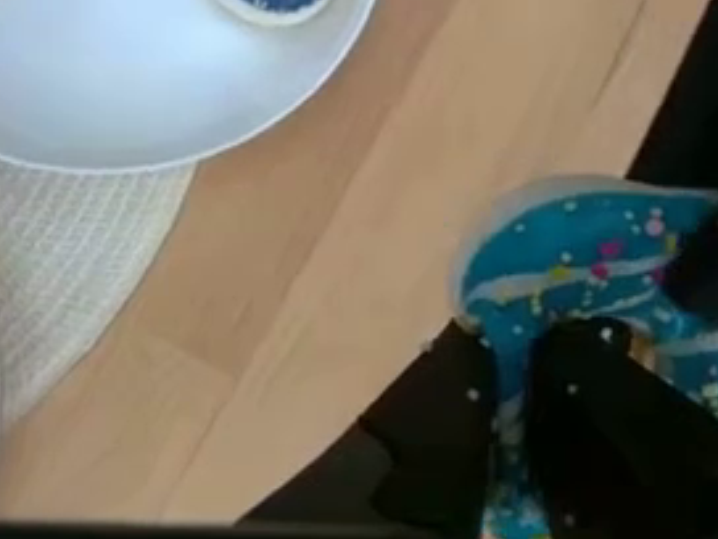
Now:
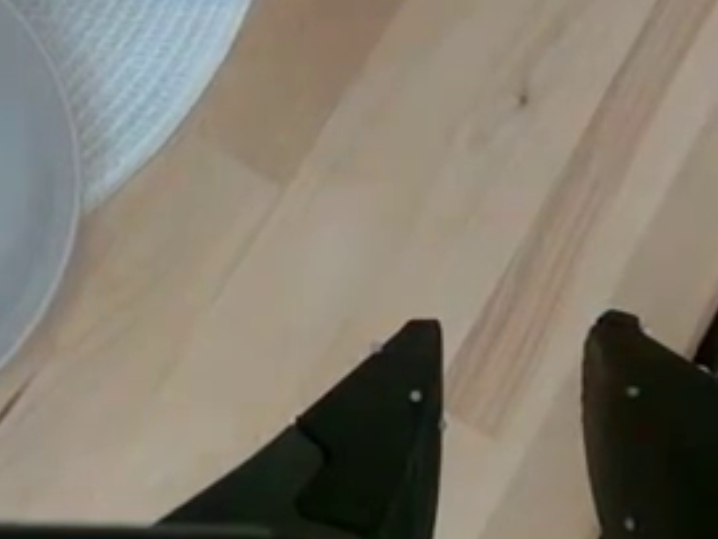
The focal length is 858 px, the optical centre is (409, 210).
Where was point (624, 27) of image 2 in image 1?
[610, 171]
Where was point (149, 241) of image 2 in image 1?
[83, 452]
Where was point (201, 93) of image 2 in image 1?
[140, 279]
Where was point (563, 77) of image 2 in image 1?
hidden
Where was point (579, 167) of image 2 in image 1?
hidden
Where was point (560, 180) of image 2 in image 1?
hidden
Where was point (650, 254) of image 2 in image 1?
hidden
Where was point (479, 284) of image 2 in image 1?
hidden
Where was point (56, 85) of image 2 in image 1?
out of view
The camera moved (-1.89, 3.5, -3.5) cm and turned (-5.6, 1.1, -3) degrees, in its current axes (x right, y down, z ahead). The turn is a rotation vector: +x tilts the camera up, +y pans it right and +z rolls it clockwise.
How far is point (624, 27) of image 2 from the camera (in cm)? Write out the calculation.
Match in image 1: (610, 171)
Lens distortion: small
Corrected for the turn = (610, 171) rotated by (5.6, -1.1, 3) degrees = (598, 97)
Parallax in y = 97 - 27 = 70 px
Pixels from centre = 97 - 210 = -113 px
Depth = (focal length · move down - pixels from centre · move ahead) / parallax = (858 · 3.5 - (-113) · (-3.5)) / 70 = (3003 - 395.5) / 70 = 2607.5 / 70 = 37.2 cm
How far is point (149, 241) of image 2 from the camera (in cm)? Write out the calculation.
Match in image 1: (83, 452)
Lens distortion: small
Corrected for the turn = (83, 452) rotated by (5.6, -1.1, 3) degrees = (61, 348)
Parallax in y = 348 - 241 = 107 px
Pixels from centre = 348 - 210 = 138 px
Depth = (focal length · move down - pixels from centre · move ahead) / parallax = (858 · 3.5 - 138 · (-3.5)) / 107 = (3003 - (-483)) / 107 = 3486 / 107 = 32.6 cm
